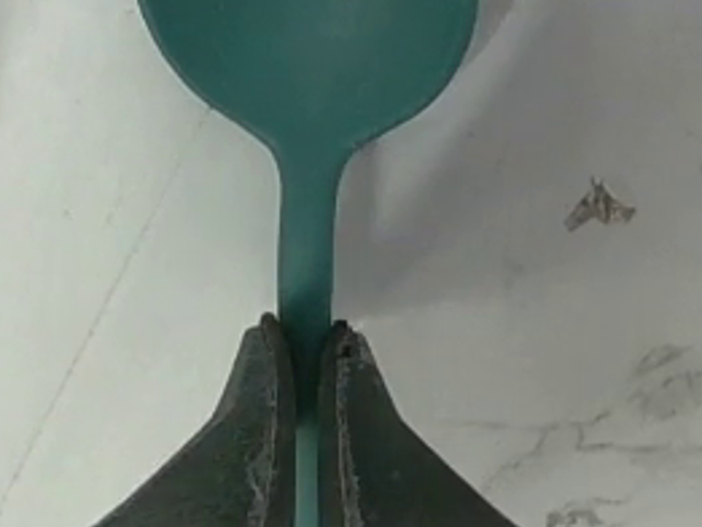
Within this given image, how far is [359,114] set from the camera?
0.137 meters

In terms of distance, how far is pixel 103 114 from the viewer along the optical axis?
5.84 inches

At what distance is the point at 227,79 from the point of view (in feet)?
0.442

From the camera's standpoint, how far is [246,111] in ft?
0.448

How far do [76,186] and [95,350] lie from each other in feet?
0.094

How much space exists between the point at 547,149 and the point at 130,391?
0.252 ft

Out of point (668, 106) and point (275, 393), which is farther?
point (668, 106)

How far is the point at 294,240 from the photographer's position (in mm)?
143

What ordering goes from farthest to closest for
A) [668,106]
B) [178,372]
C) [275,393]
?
[178,372] > [668,106] > [275,393]

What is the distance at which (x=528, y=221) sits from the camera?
152 millimetres

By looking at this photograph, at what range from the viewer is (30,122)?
0.492ft

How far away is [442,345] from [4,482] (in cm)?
8.0

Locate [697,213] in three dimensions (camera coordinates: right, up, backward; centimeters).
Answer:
(4.9, 0.7, -14.9)

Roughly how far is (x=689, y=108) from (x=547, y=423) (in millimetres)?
55

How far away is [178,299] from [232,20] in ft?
0.160

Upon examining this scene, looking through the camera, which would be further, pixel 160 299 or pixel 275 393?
pixel 160 299

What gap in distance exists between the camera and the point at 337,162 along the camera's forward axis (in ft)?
0.457

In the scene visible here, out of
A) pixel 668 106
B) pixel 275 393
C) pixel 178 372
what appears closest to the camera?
pixel 275 393

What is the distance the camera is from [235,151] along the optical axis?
0.491 feet

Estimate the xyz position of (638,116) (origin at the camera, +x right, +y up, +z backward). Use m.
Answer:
(0.039, 0.020, -0.143)

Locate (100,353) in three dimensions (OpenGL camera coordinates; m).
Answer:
(-0.040, -0.014, -0.168)

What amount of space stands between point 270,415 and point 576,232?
0.061m
